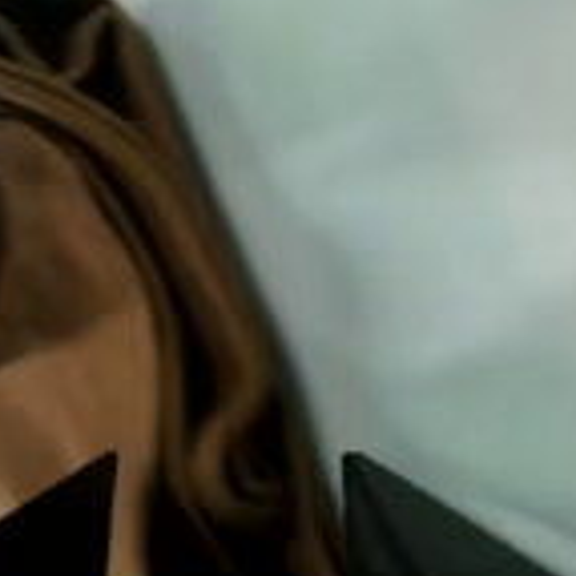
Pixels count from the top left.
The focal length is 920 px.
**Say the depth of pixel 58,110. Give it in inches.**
Approximately 7.1 in

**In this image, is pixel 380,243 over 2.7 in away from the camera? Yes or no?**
Yes

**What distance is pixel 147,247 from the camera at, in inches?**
Approximately 7.2 in

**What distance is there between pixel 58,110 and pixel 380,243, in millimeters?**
Approximately 70 mm

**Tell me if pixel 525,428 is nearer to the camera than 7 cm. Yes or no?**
No

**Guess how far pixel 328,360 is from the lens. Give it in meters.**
Approximately 0.180 m

